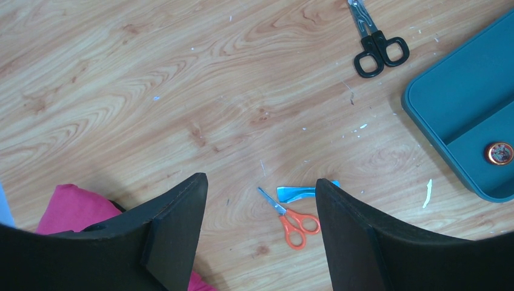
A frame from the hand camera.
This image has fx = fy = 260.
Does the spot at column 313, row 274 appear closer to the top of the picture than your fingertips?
No.
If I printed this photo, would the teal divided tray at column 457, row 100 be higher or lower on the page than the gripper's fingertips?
In the photo, the teal divided tray at column 457, row 100 appears higher than the gripper's fingertips.
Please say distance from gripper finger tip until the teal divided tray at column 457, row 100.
The straight-line distance between the gripper tips and the teal divided tray at column 457, row 100 is 279 mm.
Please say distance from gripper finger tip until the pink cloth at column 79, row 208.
The straight-line distance between the gripper tips and the pink cloth at column 79, row 208 is 276 mm.
